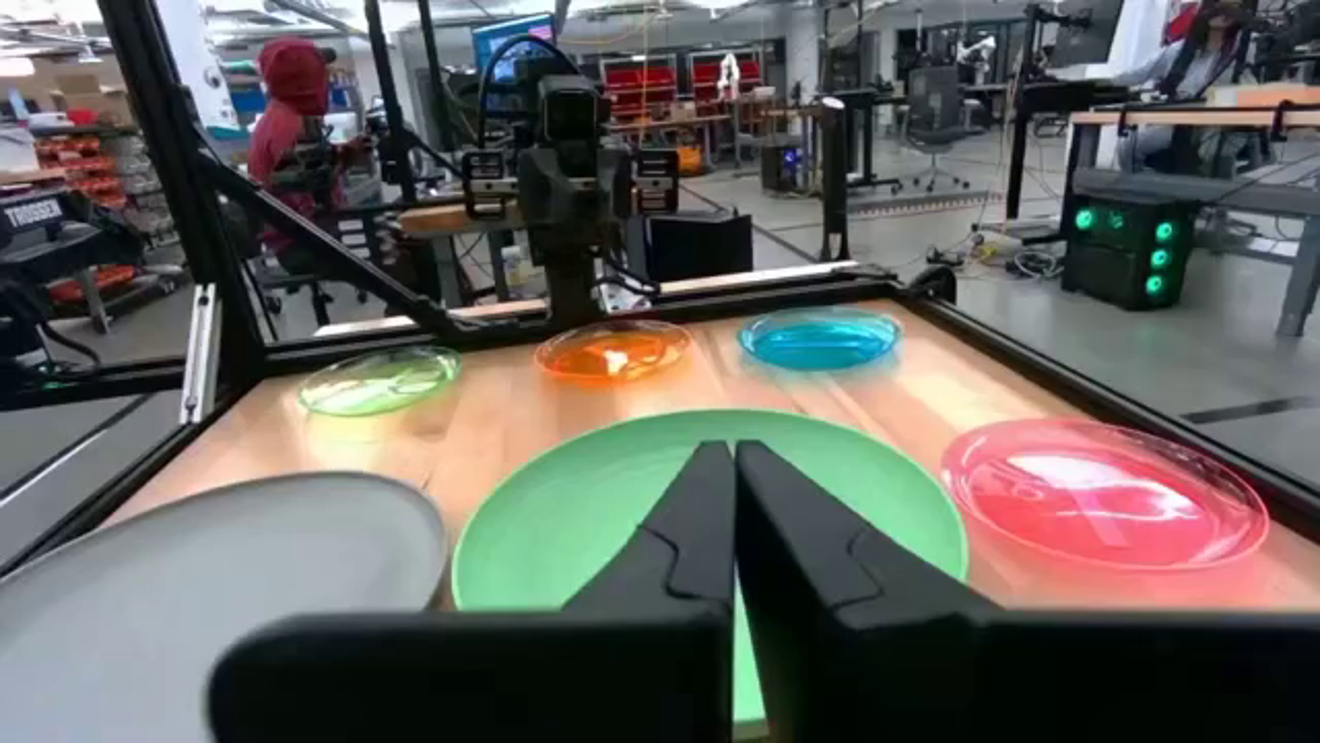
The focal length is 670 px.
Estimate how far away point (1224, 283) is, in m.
3.079
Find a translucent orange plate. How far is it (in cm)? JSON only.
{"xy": [611, 351], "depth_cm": 67.1}
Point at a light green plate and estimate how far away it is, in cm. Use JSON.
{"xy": [557, 519], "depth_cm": 40.5}
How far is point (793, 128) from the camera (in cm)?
530.1
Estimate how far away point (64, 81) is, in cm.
366.5
